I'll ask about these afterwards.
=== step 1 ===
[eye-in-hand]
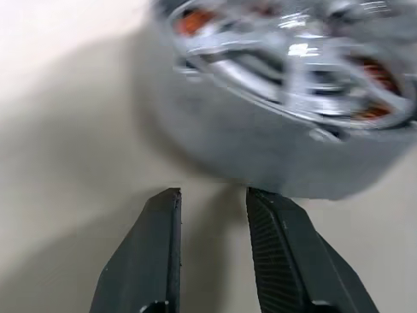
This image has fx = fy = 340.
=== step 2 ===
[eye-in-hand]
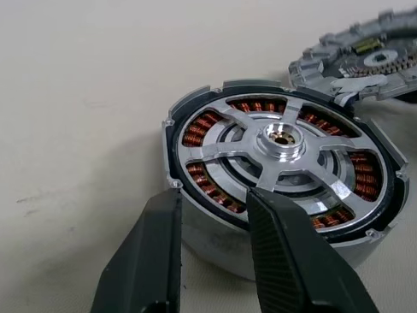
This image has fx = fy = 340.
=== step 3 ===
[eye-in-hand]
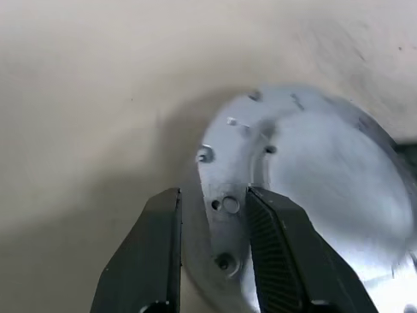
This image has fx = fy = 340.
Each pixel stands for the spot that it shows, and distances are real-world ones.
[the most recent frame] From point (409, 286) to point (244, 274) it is 2 inches.
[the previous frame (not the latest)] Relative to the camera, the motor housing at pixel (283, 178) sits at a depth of 5 inches.
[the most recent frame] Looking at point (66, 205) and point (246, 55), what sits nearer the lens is point (66, 205).
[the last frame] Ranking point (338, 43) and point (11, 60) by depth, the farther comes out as point (338, 43).
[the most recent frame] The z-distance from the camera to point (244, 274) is 4 inches.
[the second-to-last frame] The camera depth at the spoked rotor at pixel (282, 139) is 5 inches.
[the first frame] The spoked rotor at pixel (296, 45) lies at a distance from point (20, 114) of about 4 inches.
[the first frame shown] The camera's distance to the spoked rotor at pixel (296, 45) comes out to 4 inches.
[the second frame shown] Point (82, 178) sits 5 inches from the camera.
